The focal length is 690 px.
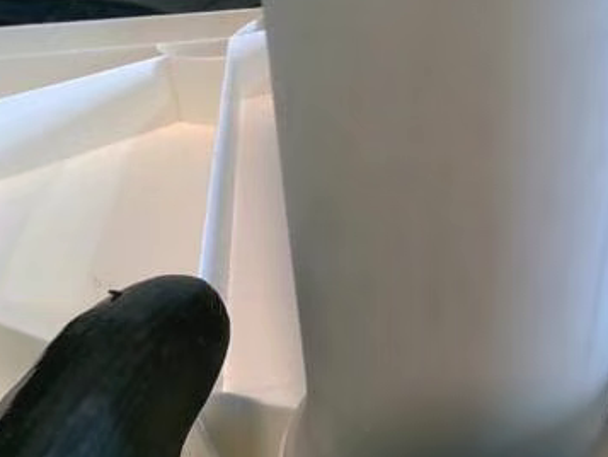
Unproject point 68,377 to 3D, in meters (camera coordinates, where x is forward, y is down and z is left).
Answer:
(0.071, 0.015, 0.023)

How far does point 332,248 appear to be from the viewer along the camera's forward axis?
6.7 centimetres

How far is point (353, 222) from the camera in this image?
6.3cm

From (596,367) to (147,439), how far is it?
0.048 metres

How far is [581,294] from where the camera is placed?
63mm

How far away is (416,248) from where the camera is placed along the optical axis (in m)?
0.061

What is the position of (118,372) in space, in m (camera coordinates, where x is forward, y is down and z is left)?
(0.073, 0.015, 0.019)

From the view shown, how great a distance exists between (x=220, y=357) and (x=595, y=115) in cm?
6.0

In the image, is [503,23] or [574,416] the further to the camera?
[574,416]

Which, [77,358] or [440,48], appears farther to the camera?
[77,358]

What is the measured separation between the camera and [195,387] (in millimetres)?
86

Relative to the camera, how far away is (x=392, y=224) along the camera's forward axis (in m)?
0.061

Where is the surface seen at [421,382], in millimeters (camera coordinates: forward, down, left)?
(68, 15, -12)

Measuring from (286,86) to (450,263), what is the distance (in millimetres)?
22

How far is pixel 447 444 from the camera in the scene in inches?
2.81

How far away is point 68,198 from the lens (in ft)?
0.895

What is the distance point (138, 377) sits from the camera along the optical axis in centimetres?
7.5

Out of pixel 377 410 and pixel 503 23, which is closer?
pixel 503 23

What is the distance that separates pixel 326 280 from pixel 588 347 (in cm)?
2.8

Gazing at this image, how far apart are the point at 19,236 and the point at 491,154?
0.753ft
